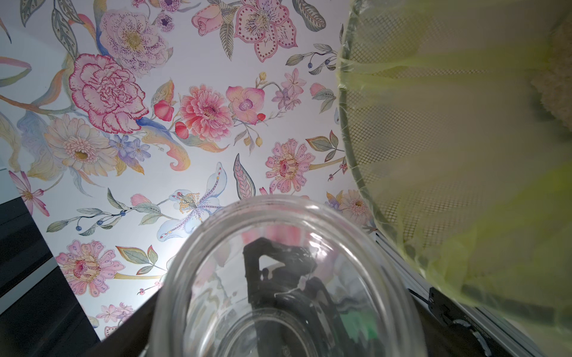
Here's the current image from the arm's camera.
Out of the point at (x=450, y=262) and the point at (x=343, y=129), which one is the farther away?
The point at (x=343, y=129).
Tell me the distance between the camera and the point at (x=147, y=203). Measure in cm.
53.8 centimetres.
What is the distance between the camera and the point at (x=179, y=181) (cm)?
54.0 centimetres.
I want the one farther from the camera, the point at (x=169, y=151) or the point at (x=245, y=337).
The point at (x=169, y=151).
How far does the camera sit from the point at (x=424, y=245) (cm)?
16.0 centimetres.
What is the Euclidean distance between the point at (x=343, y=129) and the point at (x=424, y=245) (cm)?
13.5 centimetres.
